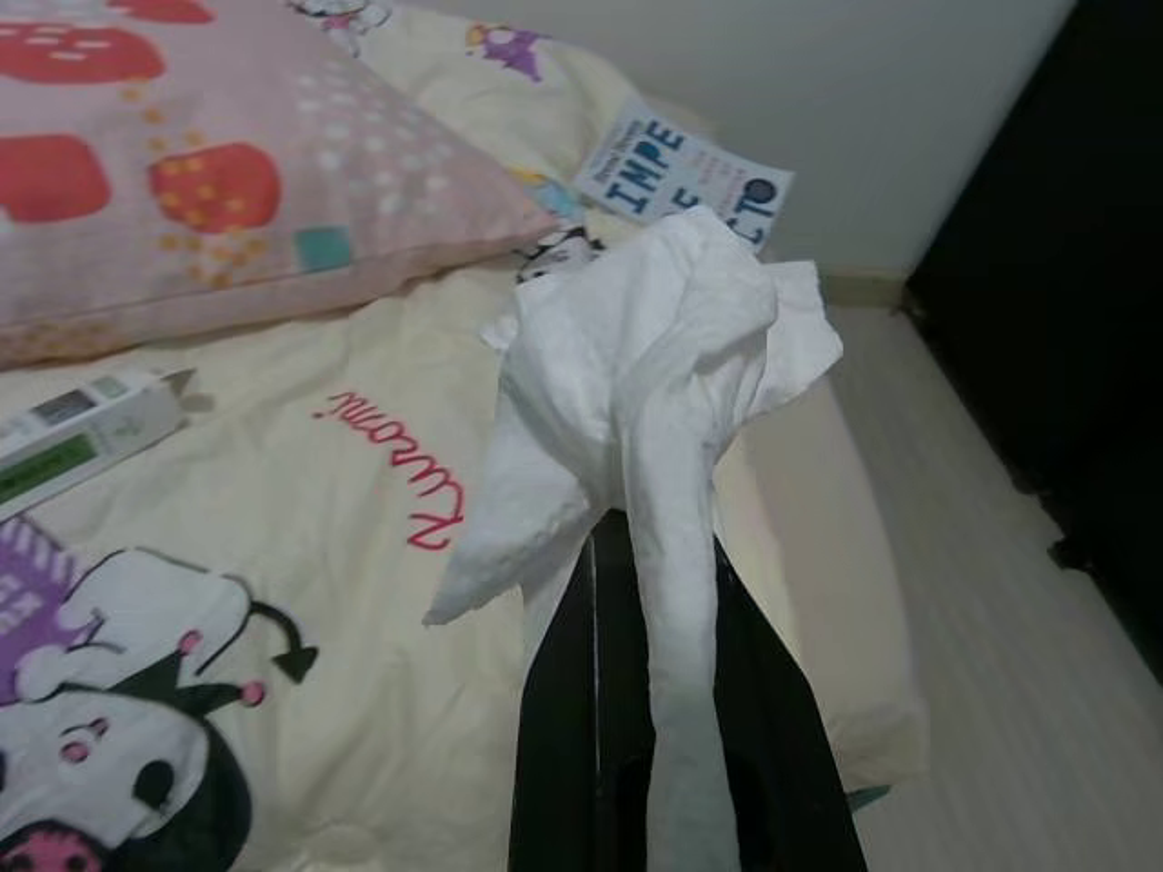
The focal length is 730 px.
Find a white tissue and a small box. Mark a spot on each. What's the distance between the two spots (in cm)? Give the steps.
White tissue: pixel (640, 355), depth ≈ 10.6 cm
Small box: pixel (82, 431), depth ≈ 38.4 cm
Offset in the image plane ≈ 27.0 cm
Depth offset = 38.4 − 10.6 = 27.8 cm
Straight-line distance = √(offset in the image plane² + depth offset²) = √(27.0² + 27.8²) = 38.8 cm
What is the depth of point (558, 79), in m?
0.823
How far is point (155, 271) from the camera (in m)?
0.429
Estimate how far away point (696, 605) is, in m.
0.073
